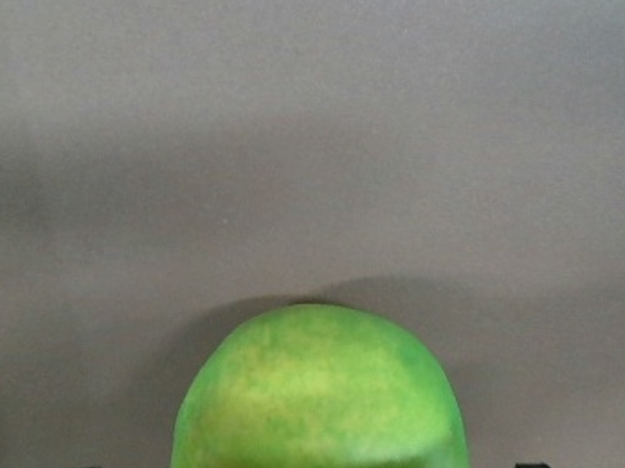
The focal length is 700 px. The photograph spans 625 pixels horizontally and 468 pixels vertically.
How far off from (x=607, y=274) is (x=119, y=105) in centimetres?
15.4

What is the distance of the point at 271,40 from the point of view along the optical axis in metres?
0.19

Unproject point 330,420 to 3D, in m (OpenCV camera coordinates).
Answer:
(0.004, 0.041, 0.155)

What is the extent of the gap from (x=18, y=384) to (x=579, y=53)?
0.19m

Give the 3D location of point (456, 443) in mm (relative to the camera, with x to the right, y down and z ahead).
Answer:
(35, 51, 168)

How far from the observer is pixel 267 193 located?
0.667 ft

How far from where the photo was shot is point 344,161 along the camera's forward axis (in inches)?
7.90

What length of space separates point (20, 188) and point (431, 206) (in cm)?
11.8

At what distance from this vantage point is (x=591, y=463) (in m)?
0.23

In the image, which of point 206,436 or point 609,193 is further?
point 609,193

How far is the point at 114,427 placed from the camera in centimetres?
22.5

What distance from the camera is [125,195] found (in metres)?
0.20

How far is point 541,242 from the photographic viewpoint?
8.19 inches

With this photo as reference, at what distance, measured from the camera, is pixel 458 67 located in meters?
0.19

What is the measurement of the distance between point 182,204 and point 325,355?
0.220ft

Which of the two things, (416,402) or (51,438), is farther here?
(51,438)

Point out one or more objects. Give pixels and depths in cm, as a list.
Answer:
- apple [316,459]: 15.3 cm

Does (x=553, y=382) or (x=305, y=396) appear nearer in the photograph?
(x=305, y=396)
